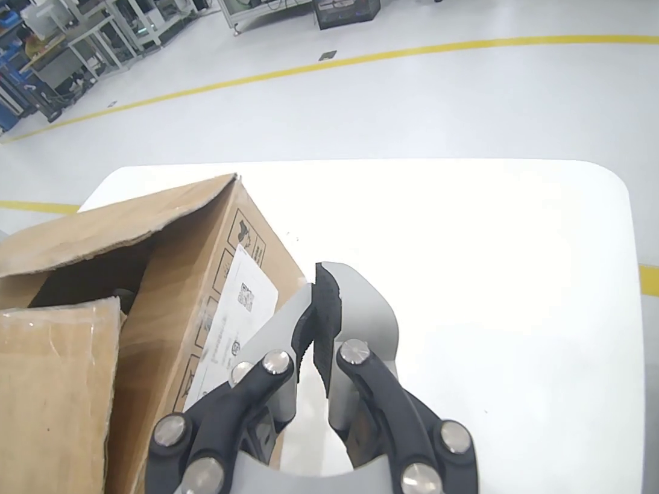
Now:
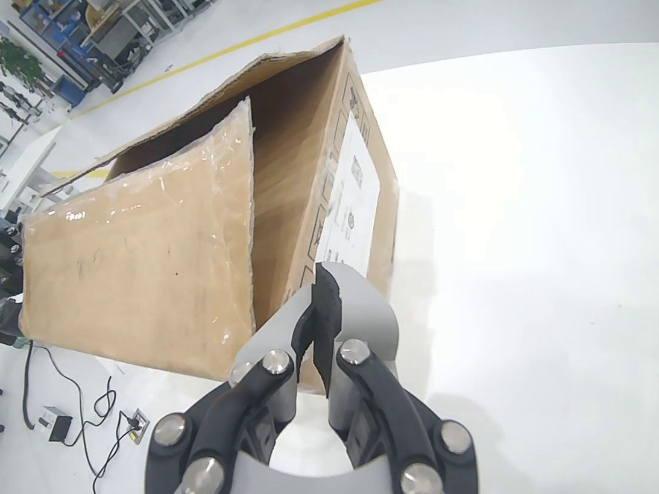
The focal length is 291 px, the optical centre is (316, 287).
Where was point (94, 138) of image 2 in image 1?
[23, 168]
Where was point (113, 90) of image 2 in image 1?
[50, 119]
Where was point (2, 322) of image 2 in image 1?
out of view
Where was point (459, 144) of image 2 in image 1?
[364, 246]
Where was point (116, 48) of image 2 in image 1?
[58, 78]
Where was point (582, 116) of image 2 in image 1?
[464, 231]
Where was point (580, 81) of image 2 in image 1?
[465, 196]
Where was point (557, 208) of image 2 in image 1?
[440, 317]
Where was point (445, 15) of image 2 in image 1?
[378, 89]
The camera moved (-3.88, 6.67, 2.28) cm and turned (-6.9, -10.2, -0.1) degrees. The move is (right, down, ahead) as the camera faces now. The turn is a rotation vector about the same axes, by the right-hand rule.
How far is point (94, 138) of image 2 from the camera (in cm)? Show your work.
In image 1: (23, 168)
Lens distortion: too large to triangulate
Depth by eye ~ 352.3 cm
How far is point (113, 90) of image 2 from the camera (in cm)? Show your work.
In image 1: (50, 119)
Lens distortion: too large to triangulate
Depth by eye ~ 414.1 cm
